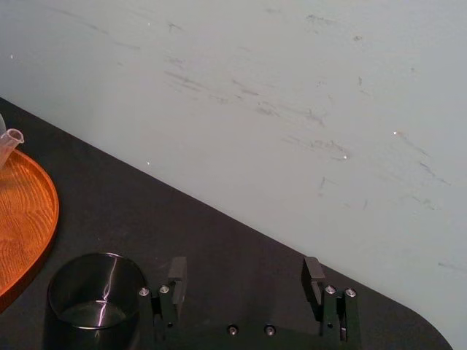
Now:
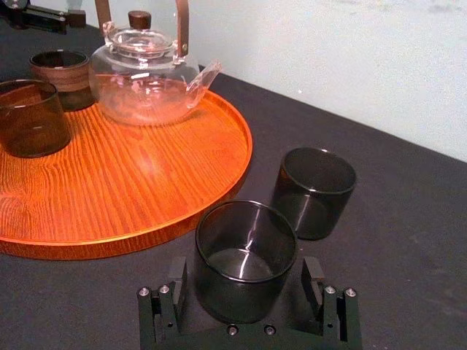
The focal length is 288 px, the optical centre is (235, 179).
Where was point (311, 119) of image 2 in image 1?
[150, 199]
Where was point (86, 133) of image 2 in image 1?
out of view
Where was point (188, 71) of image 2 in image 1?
out of view
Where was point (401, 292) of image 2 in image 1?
out of view
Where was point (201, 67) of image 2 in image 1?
[39, 122]
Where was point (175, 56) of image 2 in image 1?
out of view
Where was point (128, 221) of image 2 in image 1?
out of view
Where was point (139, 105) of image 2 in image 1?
out of view
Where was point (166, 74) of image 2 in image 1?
out of view
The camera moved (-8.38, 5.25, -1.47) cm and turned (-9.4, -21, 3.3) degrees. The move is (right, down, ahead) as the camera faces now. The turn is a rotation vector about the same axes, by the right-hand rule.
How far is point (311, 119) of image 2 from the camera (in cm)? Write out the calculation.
Match in image 1: (150, 199)
Lens distortion: small
Corrected for the turn = (150, 199) rotated by (9.4, 21, -3.3) degrees = (258, 153)
Parallax in x = 258 - 311 = -53 px
Pixels from centre = 258 - 235 = 23 px
Depth = (focal length * move right - pixels from centre * move ahead) / parallax = (288 * (-8.38) - 23 * (-1.47)) / (-53) = (-2413.44 - (-33.81)) / (-53) = -2379.63 / (-53) = 44.9 cm
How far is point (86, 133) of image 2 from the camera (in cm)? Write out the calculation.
Match in image 1: out of view, so can't triangulate
Depth: about 34.9 cm
